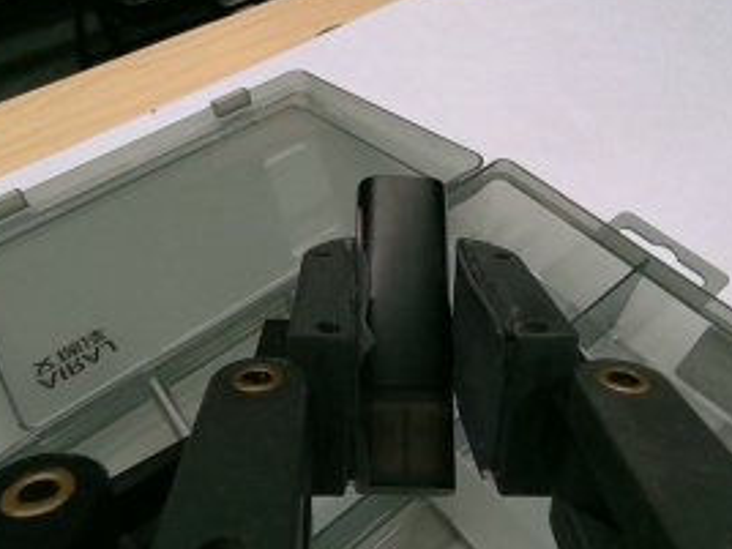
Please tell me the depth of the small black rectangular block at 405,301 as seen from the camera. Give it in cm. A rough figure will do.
10 cm.
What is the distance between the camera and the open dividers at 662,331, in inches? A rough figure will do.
8 in.
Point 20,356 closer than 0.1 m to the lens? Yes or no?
No.
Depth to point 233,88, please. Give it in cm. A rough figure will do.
32 cm.
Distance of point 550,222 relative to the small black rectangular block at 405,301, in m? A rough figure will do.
0.13 m.
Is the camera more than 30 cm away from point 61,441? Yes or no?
No.
